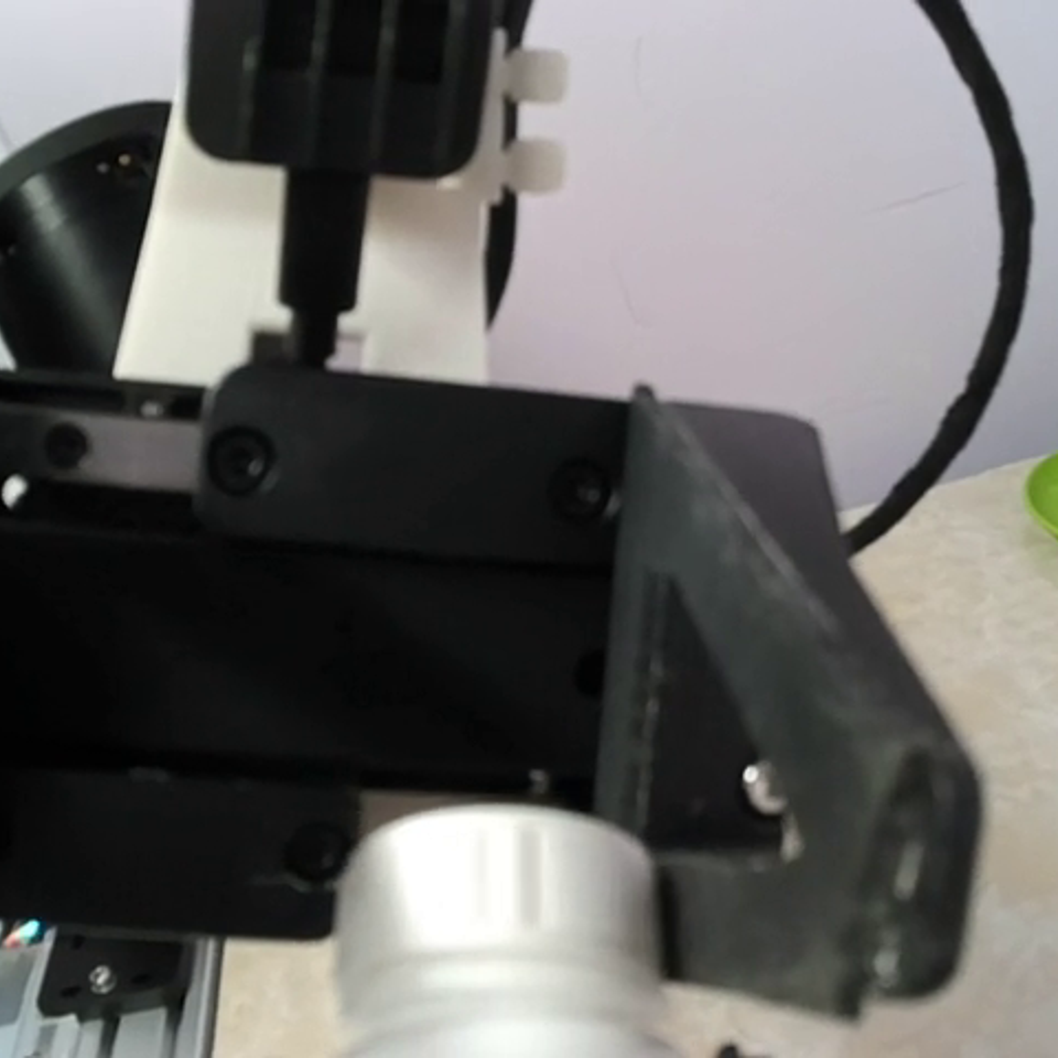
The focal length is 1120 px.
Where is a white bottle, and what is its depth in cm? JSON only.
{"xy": [497, 926], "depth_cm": 8.7}
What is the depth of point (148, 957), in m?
0.464
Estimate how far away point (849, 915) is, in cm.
6.8
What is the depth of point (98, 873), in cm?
12.0
